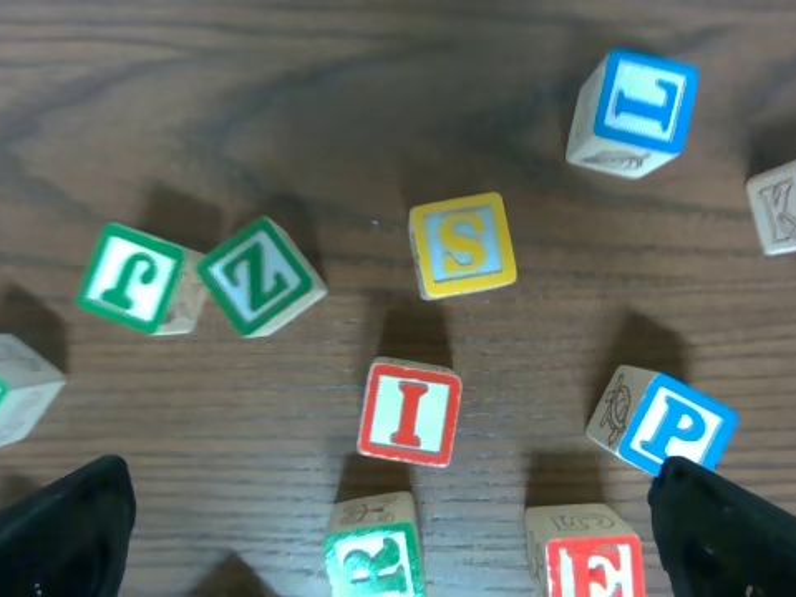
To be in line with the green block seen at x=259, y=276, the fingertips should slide 4.1cm left.
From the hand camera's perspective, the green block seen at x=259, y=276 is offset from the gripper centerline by 0.2cm up.
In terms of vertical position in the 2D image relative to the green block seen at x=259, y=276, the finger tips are further down.
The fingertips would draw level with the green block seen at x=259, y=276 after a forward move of 8.9cm.
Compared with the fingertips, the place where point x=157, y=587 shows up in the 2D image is lower.
